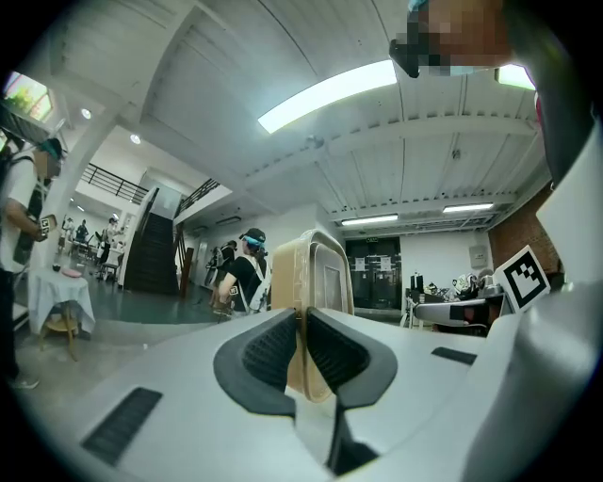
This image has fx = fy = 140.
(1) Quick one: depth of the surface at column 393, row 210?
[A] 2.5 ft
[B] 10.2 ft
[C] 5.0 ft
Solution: [B]
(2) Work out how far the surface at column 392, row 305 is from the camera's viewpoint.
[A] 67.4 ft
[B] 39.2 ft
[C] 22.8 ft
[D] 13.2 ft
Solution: [D]
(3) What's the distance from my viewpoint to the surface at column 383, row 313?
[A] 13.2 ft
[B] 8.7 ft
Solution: [A]
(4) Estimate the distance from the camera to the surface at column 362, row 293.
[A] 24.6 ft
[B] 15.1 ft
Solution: [B]
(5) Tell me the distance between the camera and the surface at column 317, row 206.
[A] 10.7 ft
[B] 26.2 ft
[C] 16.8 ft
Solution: [A]
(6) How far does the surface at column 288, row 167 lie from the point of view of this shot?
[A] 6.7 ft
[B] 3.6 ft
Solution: [A]
